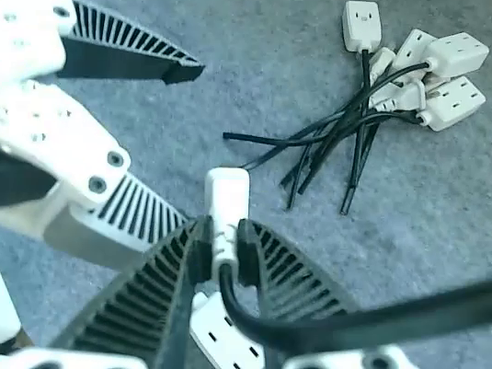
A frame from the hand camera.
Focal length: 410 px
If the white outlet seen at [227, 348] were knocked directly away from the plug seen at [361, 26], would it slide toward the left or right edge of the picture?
left
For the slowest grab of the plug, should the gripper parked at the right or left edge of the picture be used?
left
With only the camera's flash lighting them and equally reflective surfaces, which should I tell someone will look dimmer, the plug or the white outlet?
the plug
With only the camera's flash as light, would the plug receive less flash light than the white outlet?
yes
